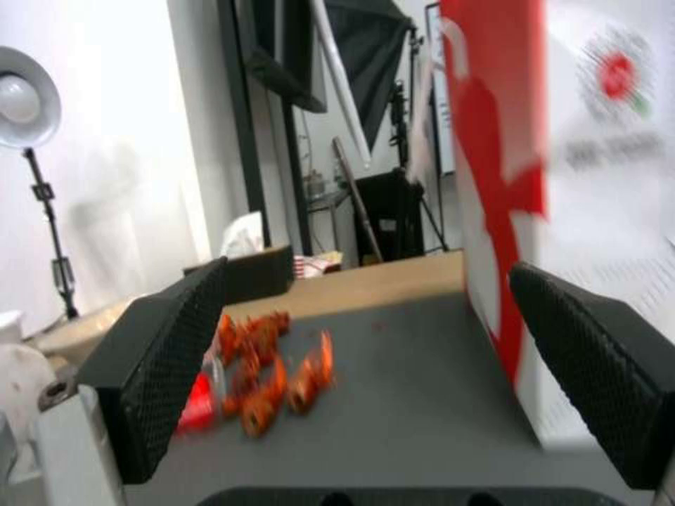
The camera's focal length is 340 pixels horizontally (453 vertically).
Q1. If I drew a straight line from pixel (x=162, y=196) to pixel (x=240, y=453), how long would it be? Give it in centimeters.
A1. 69.7cm

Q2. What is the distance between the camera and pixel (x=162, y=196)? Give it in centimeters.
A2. 86.0cm

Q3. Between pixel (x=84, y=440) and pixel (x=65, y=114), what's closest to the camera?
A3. pixel (x=84, y=440)

